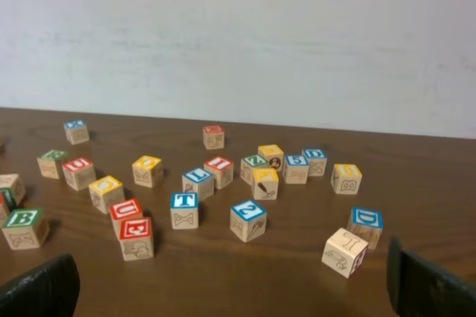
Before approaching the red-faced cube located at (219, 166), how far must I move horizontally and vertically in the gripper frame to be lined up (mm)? Left by 17 millimeters; down by 97 millimeters.
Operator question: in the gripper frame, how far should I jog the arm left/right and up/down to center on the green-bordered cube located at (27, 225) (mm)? Left by 206 millimeters; down by 108 millimeters.
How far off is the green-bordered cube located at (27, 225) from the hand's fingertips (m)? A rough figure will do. ~0.30 meters.
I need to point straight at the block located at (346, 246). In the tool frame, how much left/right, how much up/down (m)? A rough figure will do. Right by 0.11 meters; down by 0.12 meters.
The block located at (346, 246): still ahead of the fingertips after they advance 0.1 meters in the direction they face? Yes.
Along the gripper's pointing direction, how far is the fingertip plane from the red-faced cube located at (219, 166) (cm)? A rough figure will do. ~31 centimeters.
